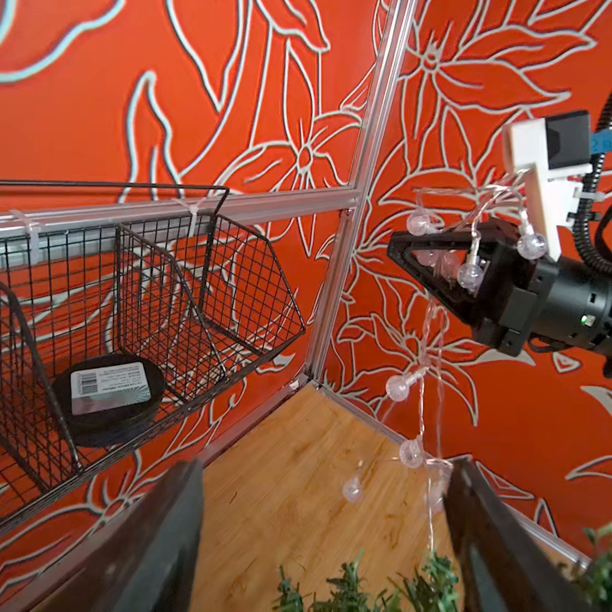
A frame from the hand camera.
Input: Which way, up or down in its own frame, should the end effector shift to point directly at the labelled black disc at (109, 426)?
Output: down
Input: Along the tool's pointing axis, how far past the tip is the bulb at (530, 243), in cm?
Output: 17.2 centimeters
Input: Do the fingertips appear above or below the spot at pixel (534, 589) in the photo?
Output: above
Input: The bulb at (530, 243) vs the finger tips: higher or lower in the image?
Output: higher
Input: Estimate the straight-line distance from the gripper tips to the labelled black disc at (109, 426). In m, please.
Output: 0.251 meters
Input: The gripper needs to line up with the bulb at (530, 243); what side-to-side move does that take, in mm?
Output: 138 millimeters to the right
